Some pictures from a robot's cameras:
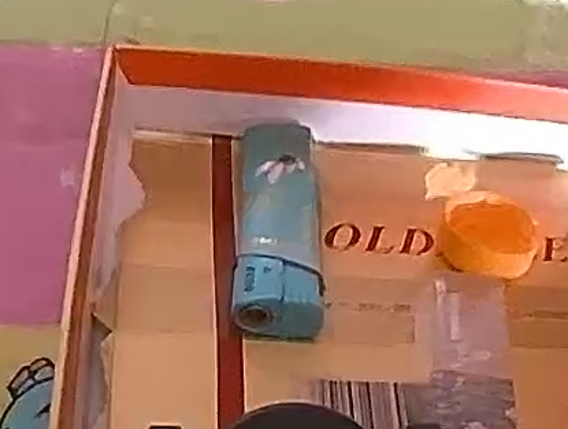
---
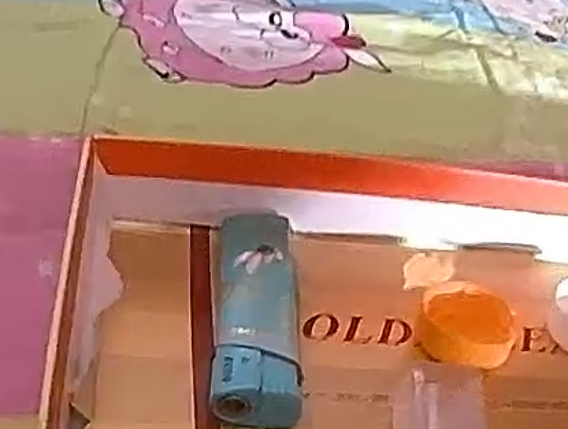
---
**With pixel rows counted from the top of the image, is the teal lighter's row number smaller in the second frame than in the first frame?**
no

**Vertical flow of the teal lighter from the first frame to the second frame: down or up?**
down

